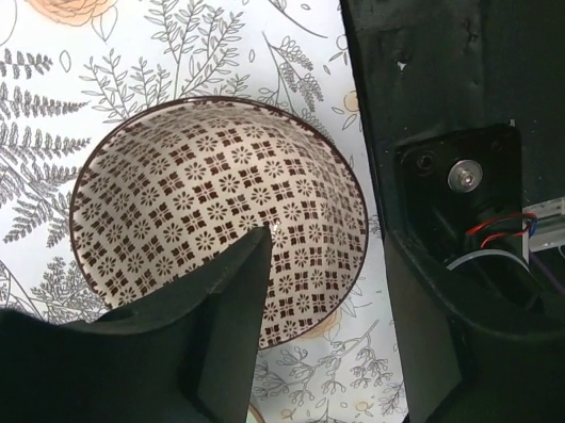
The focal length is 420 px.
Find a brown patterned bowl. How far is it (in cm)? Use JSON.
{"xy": [195, 172], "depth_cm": 20.6}
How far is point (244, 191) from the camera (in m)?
0.214
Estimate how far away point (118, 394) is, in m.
0.053
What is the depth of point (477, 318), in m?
0.072
